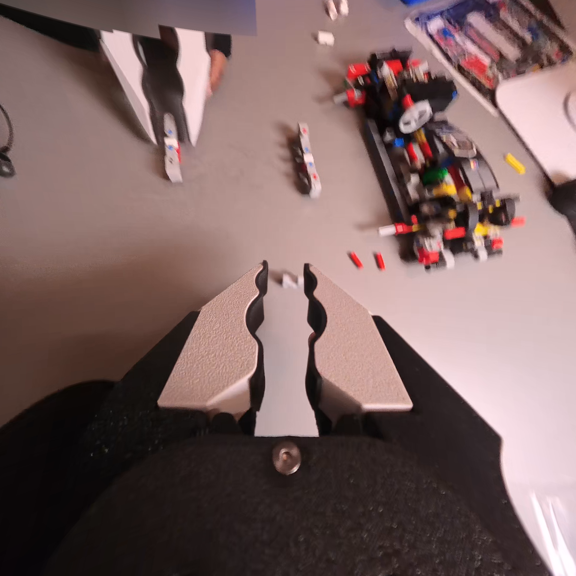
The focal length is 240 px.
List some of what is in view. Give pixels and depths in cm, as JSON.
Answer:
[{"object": "printed sheet", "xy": [483, 40], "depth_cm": 30.8}, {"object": "part-built car chassis", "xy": [436, 174], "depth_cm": 21.2}]

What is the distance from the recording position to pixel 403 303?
212 millimetres

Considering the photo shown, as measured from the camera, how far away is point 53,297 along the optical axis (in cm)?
18.4

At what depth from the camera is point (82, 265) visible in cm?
19.2

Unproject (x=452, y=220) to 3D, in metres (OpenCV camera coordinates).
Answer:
(0.138, -0.056, 0.203)

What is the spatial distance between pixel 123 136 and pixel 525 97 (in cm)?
44.5

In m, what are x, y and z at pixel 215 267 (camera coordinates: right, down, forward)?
(-0.061, -0.018, 0.203)

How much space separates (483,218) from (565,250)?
0.144m

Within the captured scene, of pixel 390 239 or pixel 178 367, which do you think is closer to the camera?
pixel 178 367

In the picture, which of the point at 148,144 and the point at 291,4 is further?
the point at 291,4

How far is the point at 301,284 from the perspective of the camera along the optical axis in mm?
201

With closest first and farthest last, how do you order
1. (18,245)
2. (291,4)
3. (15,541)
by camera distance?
1. (15,541)
2. (18,245)
3. (291,4)

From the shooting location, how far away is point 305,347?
0.195 meters

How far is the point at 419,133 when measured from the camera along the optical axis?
225 millimetres

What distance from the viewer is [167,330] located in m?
0.187

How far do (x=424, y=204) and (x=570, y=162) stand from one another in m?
0.215

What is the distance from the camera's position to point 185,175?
0.724 ft
